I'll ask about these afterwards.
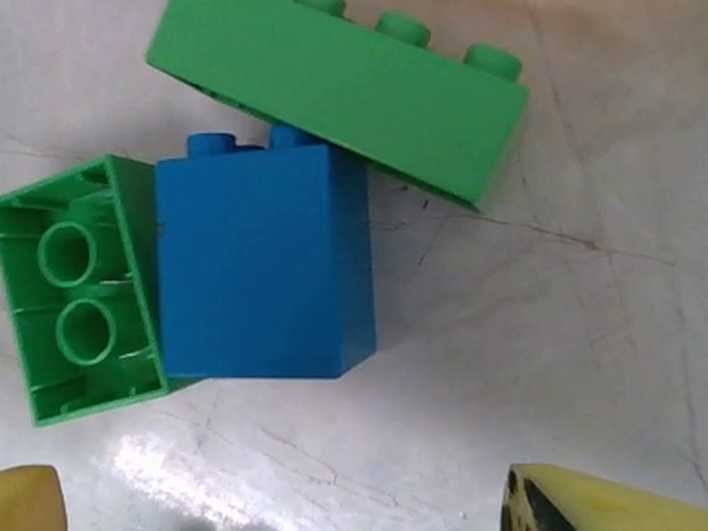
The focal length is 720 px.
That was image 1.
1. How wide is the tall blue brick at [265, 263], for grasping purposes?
About 4.1cm.
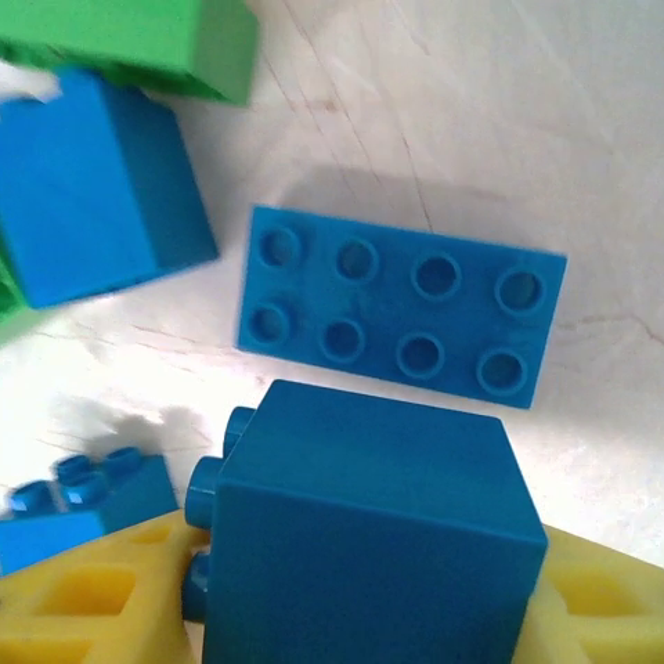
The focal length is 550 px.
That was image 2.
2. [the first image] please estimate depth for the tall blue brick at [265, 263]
The tall blue brick at [265, 263] sits about 12.0cm away.
